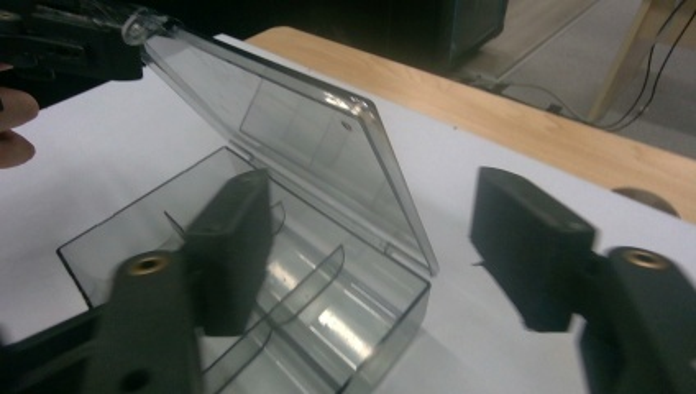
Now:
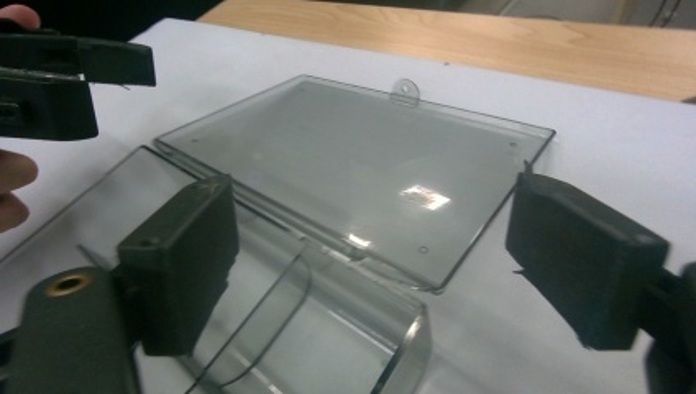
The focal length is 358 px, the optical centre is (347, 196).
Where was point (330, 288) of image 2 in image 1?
[353, 274]
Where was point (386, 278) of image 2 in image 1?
[406, 265]
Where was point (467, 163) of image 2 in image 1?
[460, 204]
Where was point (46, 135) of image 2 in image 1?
moved
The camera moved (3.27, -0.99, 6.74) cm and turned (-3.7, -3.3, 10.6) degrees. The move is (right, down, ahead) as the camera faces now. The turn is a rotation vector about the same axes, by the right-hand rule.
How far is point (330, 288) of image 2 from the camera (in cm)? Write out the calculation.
In image 1: (353, 274)
Lens distortion: small
With the camera's turn undone = (353, 274) rotated by (3.7, 3.3, -10.6) degrees = (385, 246)
Shift in x = 385 − 330 = 55 px
Pixels from centre = 385 − 347 = 38 px
Depth = (focal length × move right − pixels from centre × move ahead) ÷ shift = (358 × 3.27 − 38 × 6.74) ÷ 55 = (1170.66 − 256.12) ÷ 55 = 914.54 ÷ 55 = 16.6 cm
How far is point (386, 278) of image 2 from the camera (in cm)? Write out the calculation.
In image 1: (406, 265)
Lens distortion: small
With the camera's turn undone = (406, 265) rotated by (3.7, 3.3, -10.6) degrees = (436, 228)
Shift in x = 436 − 386 = 50 px
Pixels from centre = 436 − 347 = 89 px
Depth = (focal length × move right − pixels from centre × move ahead) ÷ shift = (358 × 3.27 − 89 × 6.74) ÷ 50 = (1170.66 − 599.86) ÷ 50 = 570.8 ÷ 50 = 11.4 cm
